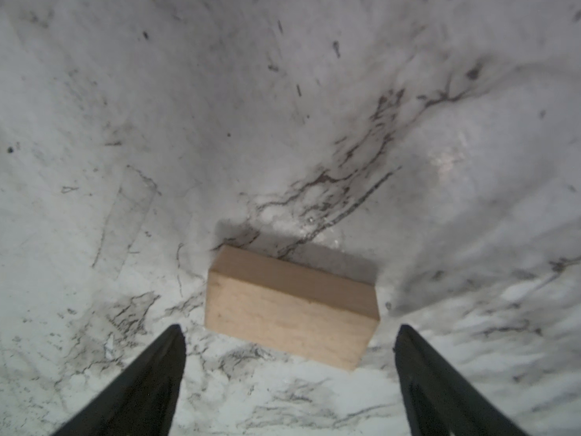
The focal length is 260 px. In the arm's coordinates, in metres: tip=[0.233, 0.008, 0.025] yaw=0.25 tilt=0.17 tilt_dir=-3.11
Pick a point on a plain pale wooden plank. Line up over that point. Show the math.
Plain pale wooden plank: pixel (295, 309)
Going straight down, the gripper lands at: (289, 337)
Gap right in the picture: about 0.001 m
Gap up in the picture: about 0.013 m
Picture right, in the arm's axes = (cos(yaw), sin(yaw)) = (cos(0.25), sin(0.25)) = (0.969, 0.247)
Picture up, in the arm's axes = (-sin(yaw), cos(yaw)) = (-0.247, 0.969)
Move = gap right * picture right + gap up * picture up = 0.001 * (0.969, 0.247) + 0.013 * (-0.247, 0.969) = (-0.002, 0.013) m
Goal = tip + move = (0.233, 0.008) + (-0.002, 0.013) = (0.231, 0.021) m
Distance to move = sqrt((-0.002)^2 + 0.013^2) = 0.013 m
Lined up already (within 0.02 m)? 0.013 < 0.02, so yes
